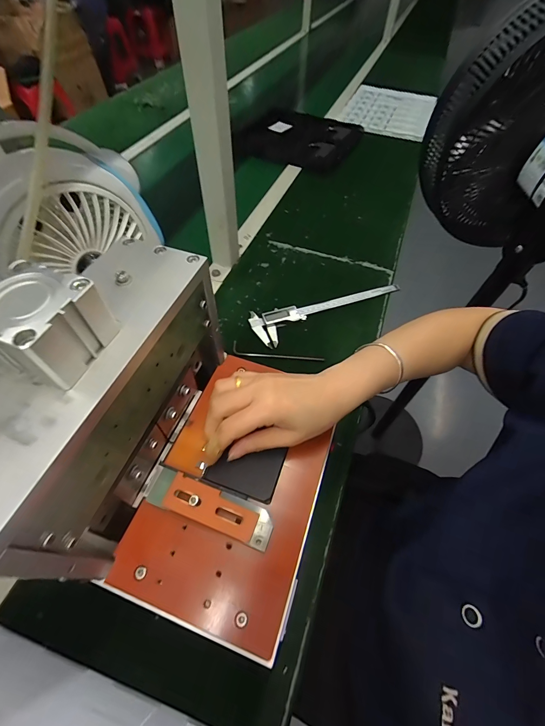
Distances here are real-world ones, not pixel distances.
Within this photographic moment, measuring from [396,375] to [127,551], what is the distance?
0.925 ft

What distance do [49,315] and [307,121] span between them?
1.093 metres

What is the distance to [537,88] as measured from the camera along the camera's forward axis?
1.427 feet

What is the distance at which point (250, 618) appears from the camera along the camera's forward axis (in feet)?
0.771

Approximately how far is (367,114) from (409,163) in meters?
0.256

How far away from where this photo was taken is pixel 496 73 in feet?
1.391

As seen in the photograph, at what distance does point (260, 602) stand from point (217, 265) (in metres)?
0.526

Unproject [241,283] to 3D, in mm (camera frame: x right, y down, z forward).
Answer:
(-57, -149, 592)

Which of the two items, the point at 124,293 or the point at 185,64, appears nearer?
the point at 124,293

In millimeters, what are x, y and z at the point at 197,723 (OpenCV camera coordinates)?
(-66, 314, 276)

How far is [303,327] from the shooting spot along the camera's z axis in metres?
0.535

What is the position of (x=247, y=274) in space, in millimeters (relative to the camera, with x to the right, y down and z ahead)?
(-47, -171, 608)

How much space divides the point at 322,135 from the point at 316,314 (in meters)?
0.720

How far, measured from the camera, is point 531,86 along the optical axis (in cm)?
43.3

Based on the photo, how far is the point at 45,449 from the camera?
0.166m

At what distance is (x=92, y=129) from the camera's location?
2.997ft

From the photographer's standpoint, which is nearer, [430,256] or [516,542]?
[516,542]

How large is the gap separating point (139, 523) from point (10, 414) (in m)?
0.144

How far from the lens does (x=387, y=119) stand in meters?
1.221

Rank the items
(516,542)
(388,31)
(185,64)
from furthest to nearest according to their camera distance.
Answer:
(388,31), (185,64), (516,542)

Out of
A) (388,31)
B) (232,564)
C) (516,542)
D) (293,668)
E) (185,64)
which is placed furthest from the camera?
(388,31)

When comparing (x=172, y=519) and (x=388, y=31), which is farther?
(x=388, y=31)

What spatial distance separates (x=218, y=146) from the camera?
0.450 meters
